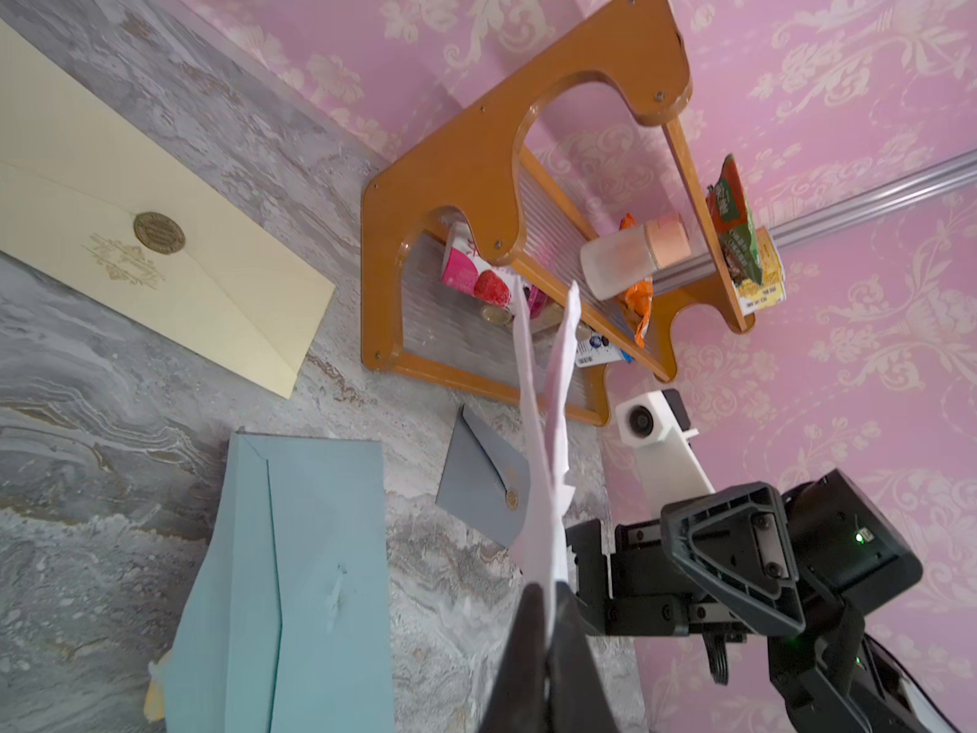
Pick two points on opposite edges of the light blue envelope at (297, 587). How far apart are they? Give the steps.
Actual size ≈ 12.9 cm
Opposite edges: (192, 587), (388, 587)
Apparent size = 388 − 192 = 196 px
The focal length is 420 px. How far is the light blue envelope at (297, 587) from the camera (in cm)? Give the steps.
Distance = focal length × actual size / apparent size = 420 × 12.9 / 196 = 27.6 cm
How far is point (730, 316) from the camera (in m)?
0.68
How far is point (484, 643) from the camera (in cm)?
40.1
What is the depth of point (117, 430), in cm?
21.9
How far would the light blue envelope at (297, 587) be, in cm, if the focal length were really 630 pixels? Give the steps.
Distance = focal length × actual size / apparent size = 630 × 12.9 / 196 = 41.5 cm
